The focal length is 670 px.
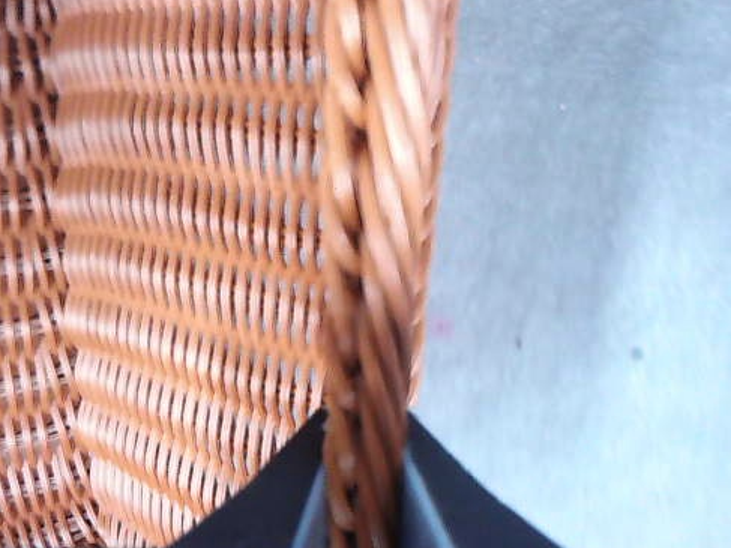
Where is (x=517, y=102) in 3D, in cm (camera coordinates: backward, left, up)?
(-32.4, -7.2, 8.1)

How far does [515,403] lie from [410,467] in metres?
0.235

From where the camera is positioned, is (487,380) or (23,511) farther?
(487,380)

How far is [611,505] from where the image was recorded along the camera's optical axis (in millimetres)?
321

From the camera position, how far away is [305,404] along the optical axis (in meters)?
0.186

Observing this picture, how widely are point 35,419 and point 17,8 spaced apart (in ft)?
0.484

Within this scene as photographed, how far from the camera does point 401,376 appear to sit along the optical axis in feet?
0.346

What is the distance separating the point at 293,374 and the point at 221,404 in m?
0.032

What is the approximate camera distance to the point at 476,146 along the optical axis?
32.7cm

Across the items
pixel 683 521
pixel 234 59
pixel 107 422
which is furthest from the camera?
pixel 683 521

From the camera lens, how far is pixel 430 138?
0.100 metres

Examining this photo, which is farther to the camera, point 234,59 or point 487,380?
point 487,380

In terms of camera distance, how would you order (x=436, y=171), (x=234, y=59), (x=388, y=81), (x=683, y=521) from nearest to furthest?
(x=388, y=81), (x=234, y=59), (x=436, y=171), (x=683, y=521)

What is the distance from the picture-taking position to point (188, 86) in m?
0.206

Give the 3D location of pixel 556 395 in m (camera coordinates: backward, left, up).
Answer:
(-0.324, -0.092, -0.059)

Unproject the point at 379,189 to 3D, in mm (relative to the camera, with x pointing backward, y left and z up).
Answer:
(-100, -2, 12)

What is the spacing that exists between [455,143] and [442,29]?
233 mm

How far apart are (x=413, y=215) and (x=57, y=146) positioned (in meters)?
0.197

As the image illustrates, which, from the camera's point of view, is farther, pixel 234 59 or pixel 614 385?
pixel 614 385

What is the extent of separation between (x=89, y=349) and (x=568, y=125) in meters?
0.231

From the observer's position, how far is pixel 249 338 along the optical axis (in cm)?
19.8

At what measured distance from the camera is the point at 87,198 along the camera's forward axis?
0.788 feet

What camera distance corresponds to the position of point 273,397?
0.633 ft
